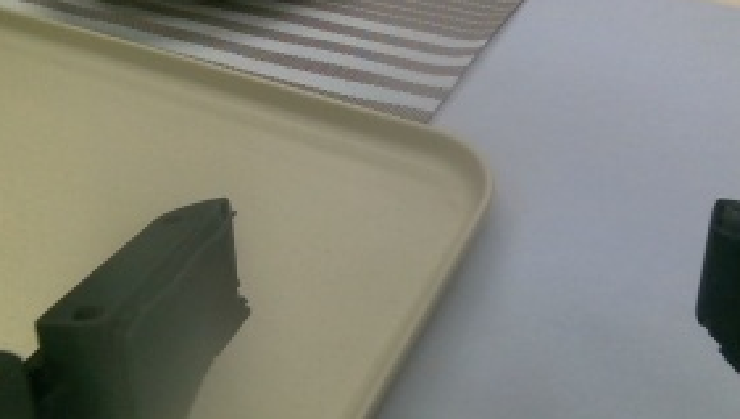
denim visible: No
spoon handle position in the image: Not in this picture
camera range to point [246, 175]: 22.4 centimeters
